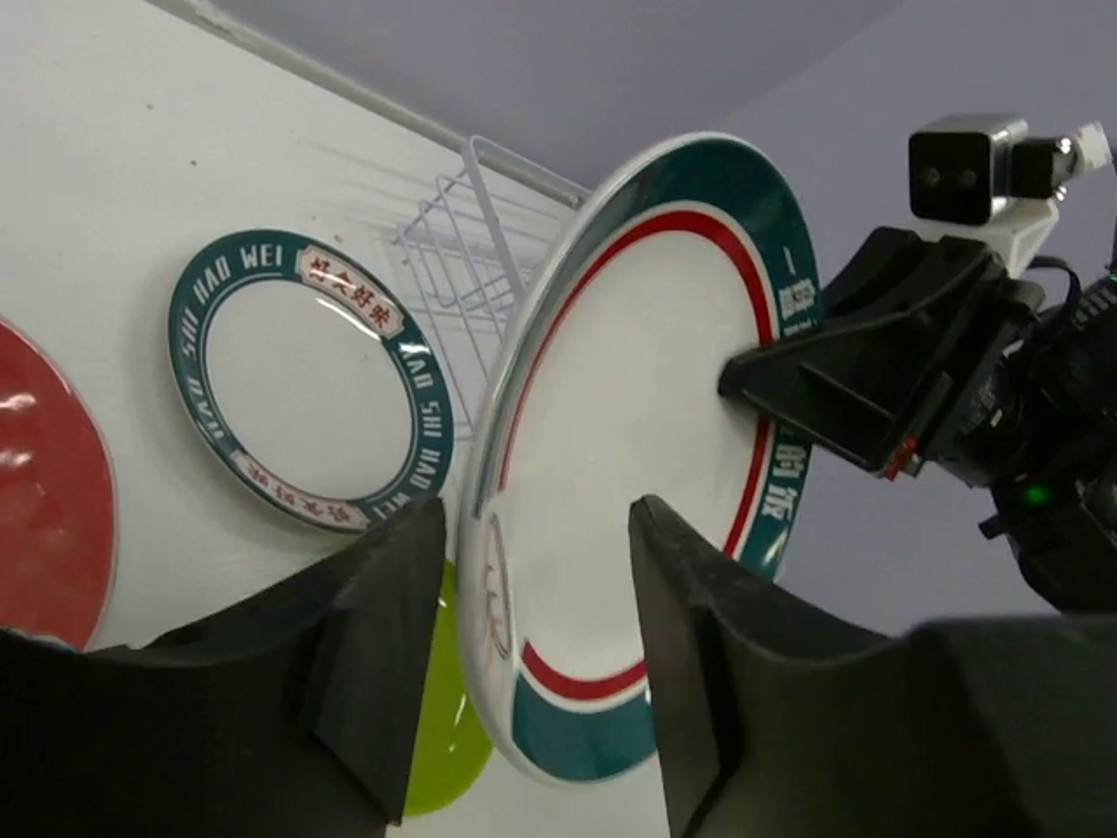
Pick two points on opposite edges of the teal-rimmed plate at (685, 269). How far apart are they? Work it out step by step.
Real span ~ 18.5 cm
Edges: (548, 779), (731, 138)
Apparent span = sqrt((731 - 548)**2 + (779 - 138)**2) = 667 px
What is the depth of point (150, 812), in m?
0.069
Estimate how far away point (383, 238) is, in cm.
54.5
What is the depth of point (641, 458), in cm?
23.5
